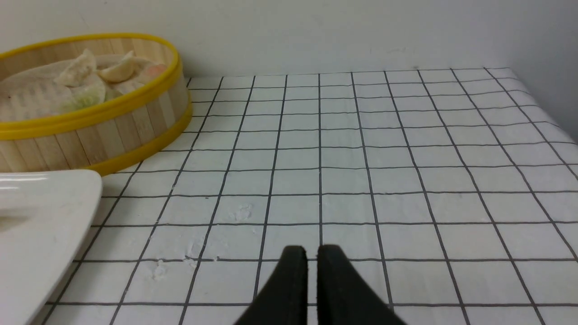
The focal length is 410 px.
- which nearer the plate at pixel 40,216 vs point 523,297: point 523,297
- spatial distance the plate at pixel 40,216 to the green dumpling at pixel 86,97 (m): 0.16
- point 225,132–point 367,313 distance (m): 0.42
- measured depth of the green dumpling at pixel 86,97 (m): 0.46
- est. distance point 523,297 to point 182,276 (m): 0.24
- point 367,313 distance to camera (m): 0.08
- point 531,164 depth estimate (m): 0.39
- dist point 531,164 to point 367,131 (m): 0.16
